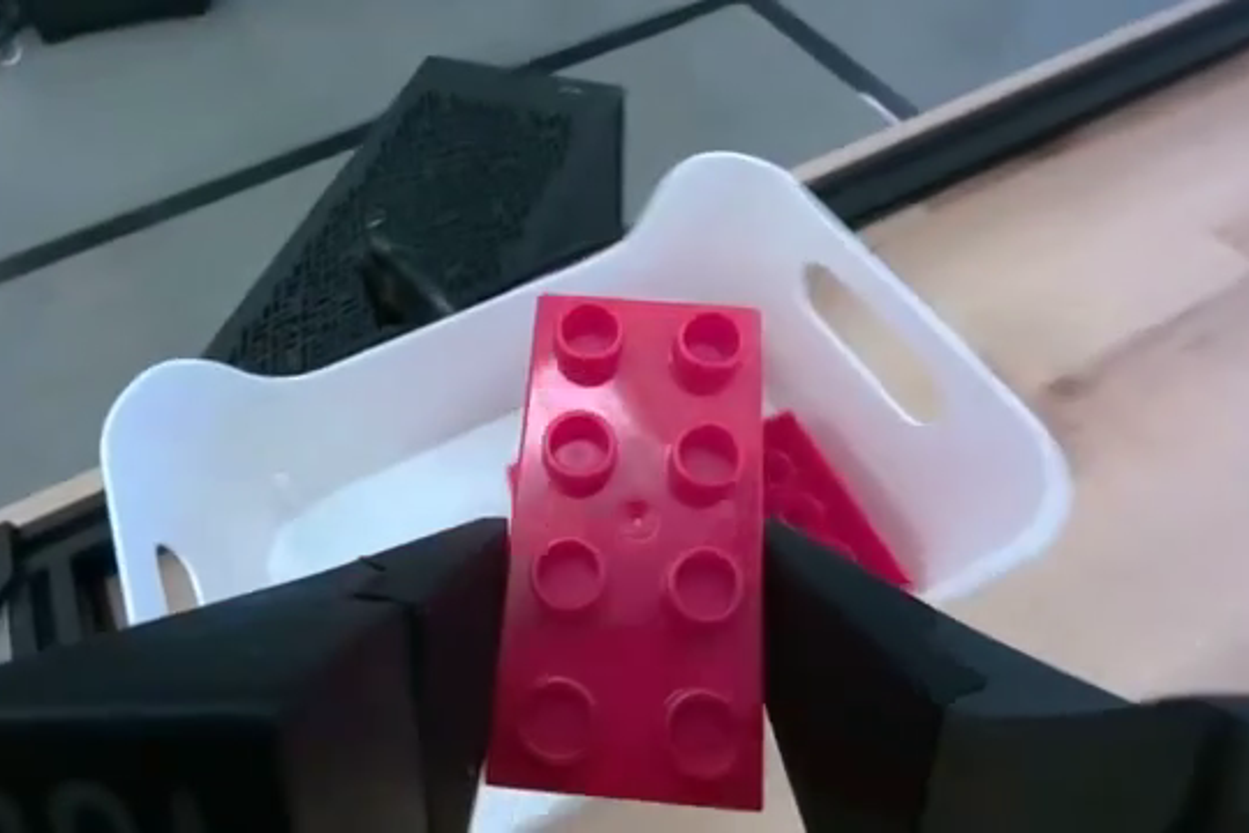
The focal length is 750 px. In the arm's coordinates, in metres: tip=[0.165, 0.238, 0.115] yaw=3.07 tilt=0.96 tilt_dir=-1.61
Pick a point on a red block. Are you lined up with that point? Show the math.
Red block: pixel (637, 556)
Spot straight below the gripper: (625, 554)
Gap right in the picture ≈ 0.001 m
Gap up in the picture ≈ -0.007 m
Picture right, in the arm's axes = (cos(yaw), sin(yaw)) = (cos(3.07), sin(3.07)) = (-0.997, 0.072)
Picture up, in the arm's axes = (-sin(yaw), cos(yaw)) = (-0.072, -0.997)
Move = gap right · picture right + gap up · picture up = 0.001 · (-0.997, 0.072) + (-0.007) · (-0.072, -0.997) = (0.000, 0.007) m
Target = tip + move = (0.165, 0.238) + (0.000, 0.007) = (0.165, 0.245) m
Length of the move = √(0.000² + 0.007²) = 0.007 m
Lined up (within 0.02 m)? 0.007 < 0.02, so yes
